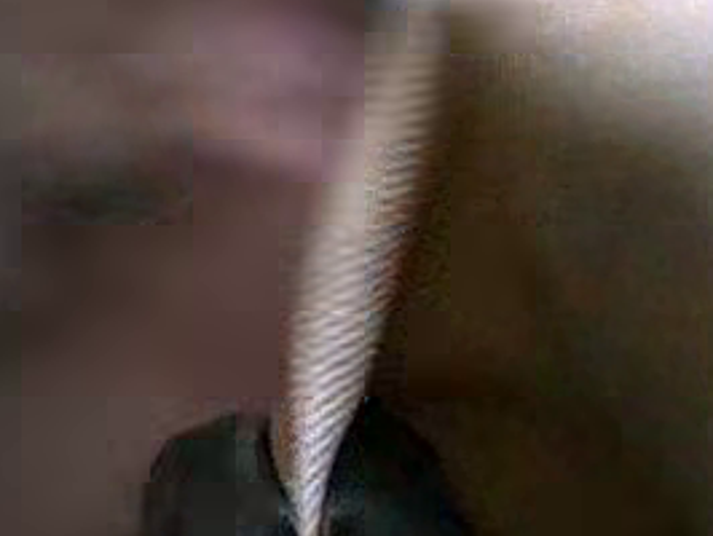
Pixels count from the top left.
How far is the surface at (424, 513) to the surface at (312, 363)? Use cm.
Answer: 1.4 centimeters
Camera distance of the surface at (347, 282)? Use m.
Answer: 0.081 meters
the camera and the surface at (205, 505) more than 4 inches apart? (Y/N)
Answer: N
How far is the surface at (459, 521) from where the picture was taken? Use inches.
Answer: 2.8 inches
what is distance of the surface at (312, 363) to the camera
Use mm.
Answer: 79 millimeters
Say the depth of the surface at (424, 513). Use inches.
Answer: 2.8 inches
